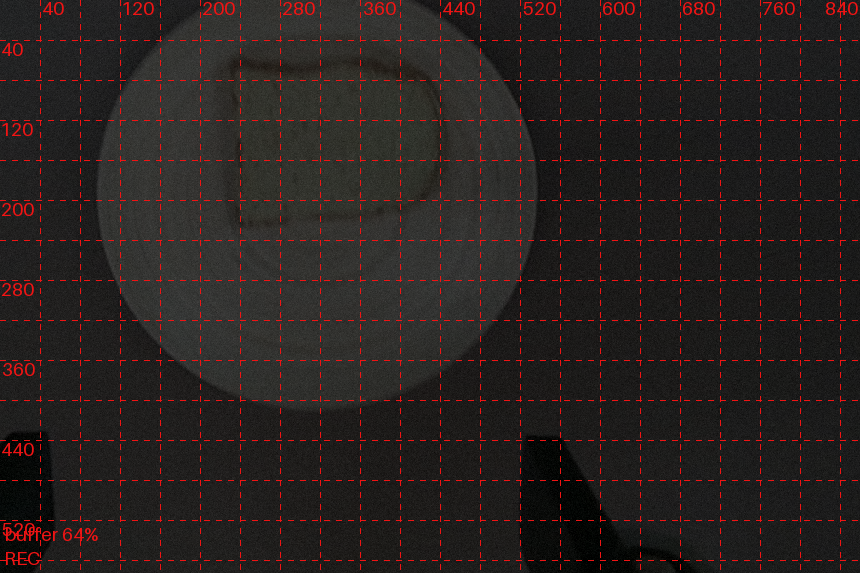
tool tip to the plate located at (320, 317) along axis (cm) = 43.1
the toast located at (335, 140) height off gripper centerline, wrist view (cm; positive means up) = 5.6
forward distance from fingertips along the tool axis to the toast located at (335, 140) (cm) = 40.3
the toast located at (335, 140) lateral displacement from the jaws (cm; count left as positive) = -0.9
